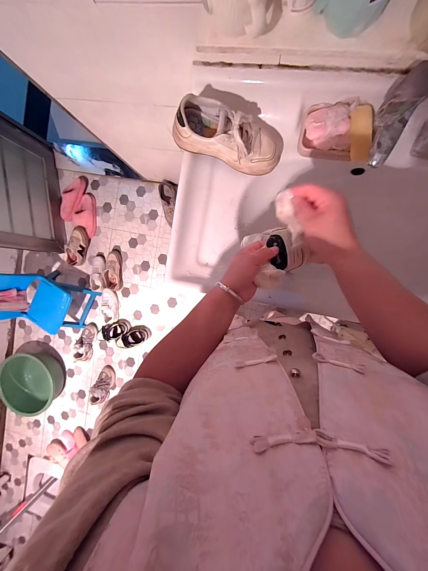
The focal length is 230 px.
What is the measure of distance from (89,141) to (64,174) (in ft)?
1.376

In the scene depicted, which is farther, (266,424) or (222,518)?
(266,424)

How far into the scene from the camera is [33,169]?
1.270 m

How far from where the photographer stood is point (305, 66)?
44.2cm

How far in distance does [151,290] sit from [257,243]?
1.075 meters

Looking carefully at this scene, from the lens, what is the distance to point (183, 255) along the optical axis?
0.562m

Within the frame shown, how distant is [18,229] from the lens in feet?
3.808

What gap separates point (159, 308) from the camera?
1.364m

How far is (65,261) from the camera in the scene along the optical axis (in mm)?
1465

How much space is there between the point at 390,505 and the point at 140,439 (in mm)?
189

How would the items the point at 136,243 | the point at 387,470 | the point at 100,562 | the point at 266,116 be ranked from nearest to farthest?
the point at 100,562 → the point at 387,470 → the point at 266,116 → the point at 136,243

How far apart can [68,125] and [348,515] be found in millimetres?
2140

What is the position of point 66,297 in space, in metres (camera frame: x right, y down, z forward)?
(-0.832, 0.067, 1.294)

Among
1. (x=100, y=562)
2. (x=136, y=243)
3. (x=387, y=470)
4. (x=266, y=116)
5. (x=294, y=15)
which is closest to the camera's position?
(x=100, y=562)

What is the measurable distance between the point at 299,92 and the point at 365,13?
216mm

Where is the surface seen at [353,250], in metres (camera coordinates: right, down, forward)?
(0.171, -0.042, 0.281)

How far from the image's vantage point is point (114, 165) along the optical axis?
4.526 feet

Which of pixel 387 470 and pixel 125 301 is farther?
pixel 125 301

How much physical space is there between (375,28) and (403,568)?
529 millimetres

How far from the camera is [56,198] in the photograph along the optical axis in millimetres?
1395

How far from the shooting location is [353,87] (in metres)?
0.446

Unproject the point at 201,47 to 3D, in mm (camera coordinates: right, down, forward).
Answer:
(-19, -357, 345)

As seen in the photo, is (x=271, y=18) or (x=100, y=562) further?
(x=271, y=18)
